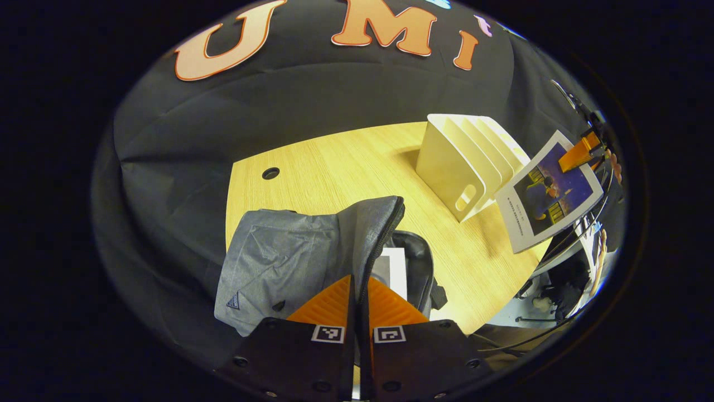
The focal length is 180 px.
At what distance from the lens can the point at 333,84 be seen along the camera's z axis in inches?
17.75

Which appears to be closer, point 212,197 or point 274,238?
point 274,238

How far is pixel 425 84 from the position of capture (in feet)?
1.684

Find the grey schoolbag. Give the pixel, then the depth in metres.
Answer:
(279, 262), 0.285 metres

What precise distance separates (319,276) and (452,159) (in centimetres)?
40.5

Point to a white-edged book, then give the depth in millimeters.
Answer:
(395, 268), 307 millimeters

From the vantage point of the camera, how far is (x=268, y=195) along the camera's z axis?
465 mm

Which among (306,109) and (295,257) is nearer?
(295,257)

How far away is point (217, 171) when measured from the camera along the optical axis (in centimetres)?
52.6

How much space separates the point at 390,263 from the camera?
12.33 inches

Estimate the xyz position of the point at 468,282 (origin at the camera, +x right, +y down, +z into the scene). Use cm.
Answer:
(25.9, 20.2, 31.8)

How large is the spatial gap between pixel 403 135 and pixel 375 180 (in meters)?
0.328

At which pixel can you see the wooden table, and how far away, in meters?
(346, 167), 0.537 meters

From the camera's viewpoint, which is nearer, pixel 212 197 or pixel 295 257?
pixel 295 257

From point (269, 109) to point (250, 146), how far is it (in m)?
0.169

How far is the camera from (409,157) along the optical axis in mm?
581

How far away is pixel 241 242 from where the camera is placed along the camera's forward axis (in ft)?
0.939

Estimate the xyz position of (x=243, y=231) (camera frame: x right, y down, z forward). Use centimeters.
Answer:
(-22.2, 5.8, 29.9)

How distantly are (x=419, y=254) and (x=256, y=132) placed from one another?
0.628 meters

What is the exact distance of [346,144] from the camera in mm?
620
